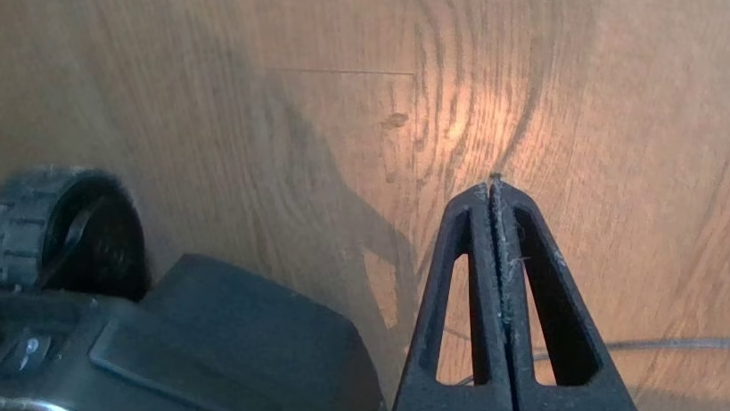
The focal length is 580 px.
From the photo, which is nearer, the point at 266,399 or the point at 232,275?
the point at 266,399

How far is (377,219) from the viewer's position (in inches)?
20.12

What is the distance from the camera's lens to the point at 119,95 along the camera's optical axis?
485mm

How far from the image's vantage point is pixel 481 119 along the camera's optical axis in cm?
43.4

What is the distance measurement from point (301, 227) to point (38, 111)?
0.228 metres

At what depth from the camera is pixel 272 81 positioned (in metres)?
0.451

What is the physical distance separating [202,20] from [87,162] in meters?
0.183

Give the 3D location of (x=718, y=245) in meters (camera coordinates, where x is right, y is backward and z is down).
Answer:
(0.303, -0.454, 0.034)

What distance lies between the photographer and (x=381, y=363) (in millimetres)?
630

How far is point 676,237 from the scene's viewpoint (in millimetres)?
458

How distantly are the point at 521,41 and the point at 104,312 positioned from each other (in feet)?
1.047

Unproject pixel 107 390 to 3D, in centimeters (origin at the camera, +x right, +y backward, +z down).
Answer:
(-13.9, -33.0, 10.2)

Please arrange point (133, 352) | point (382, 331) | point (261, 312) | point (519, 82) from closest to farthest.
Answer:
point (133, 352), point (519, 82), point (261, 312), point (382, 331)

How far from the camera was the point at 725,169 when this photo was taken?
415mm

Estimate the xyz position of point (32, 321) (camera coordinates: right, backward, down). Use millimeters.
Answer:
(-195, -367, 70)

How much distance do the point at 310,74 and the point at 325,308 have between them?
0.697 ft

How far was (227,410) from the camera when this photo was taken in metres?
0.360

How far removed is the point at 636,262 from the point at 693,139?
0.126 meters

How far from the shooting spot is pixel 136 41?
45.3 cm

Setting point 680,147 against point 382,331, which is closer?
point 680,147

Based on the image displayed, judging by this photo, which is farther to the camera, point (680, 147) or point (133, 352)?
point (680, 147)

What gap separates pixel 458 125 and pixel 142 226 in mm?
315

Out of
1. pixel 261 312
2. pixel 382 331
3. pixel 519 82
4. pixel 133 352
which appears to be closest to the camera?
pixel 133 352
